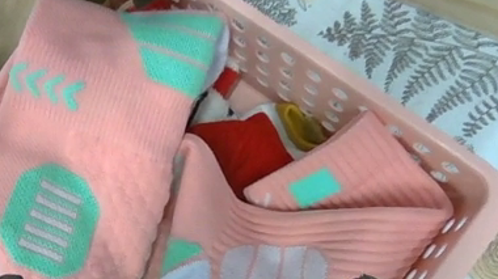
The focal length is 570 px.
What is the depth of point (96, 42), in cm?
25.7
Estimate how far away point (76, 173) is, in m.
0.27
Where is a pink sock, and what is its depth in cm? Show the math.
Position in the image: (262, 265)
Endpoints: (170, 231), (409, 264)
Size in pixels = √((409 - 170)² + (264 - 231)²) = 241 px
Real size ≈ 11.0 cm
Distance from the camera = focal length · real size / size in pixels = 570 · 11.0 / 241 = 26.0 cm
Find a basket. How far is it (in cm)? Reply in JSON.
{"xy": [288, 72], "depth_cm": 28.6}
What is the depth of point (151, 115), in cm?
26.1
